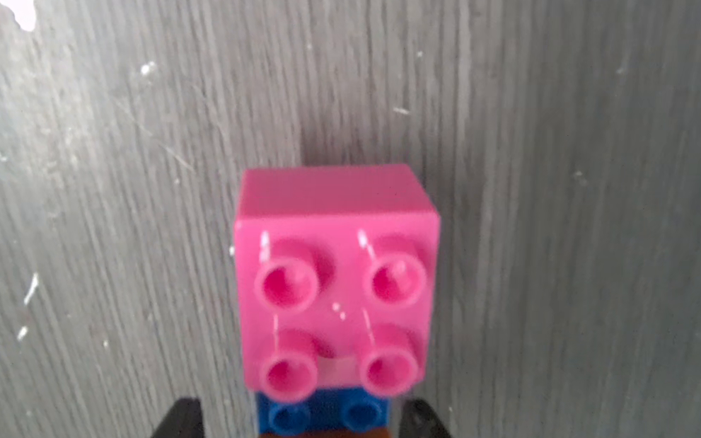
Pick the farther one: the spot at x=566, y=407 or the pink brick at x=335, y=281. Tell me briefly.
the spot at x=566, y=407
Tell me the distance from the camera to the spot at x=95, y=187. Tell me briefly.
It's 10.5 cm away.
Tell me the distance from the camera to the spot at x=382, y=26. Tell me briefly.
9.5 cm from the camera.
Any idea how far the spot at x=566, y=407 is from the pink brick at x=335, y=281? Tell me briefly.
About 10.8 cm apart.
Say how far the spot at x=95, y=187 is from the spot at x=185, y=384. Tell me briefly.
About 5.7 cm, straight-line.
